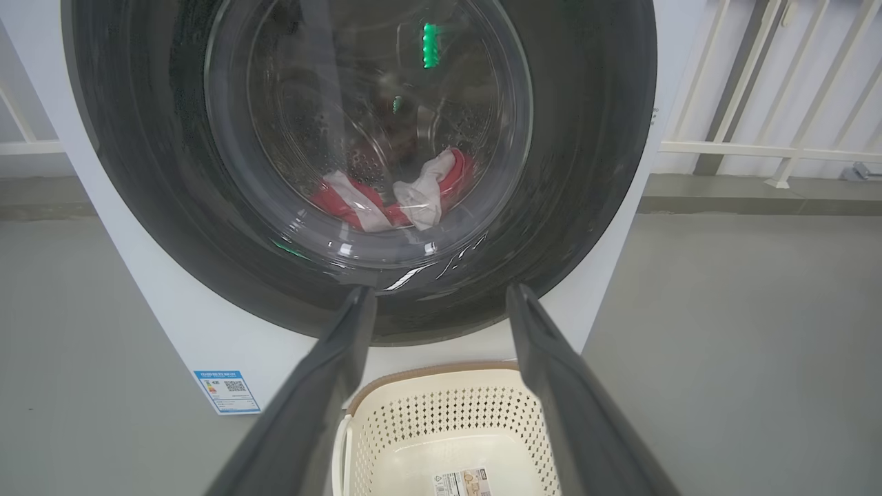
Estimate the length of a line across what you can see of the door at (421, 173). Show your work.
True span: about 47.1 cm
Edge pixels: (107, 173), (634, 173)
Span in the image = 634 - 107 = 527 px
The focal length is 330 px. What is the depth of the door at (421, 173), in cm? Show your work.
Distance from the camera = focal length * true span / span in the image = 330 * 47.1 / 527 = 29.5 cm
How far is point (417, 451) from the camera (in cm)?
51.0
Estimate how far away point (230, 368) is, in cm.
48.4
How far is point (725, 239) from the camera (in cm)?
106.3
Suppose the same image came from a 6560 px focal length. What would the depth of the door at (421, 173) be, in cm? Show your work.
Distance from the camera = focal length * true span / span in the image = 6560 * 47.1 / 527 = 586.3 cm
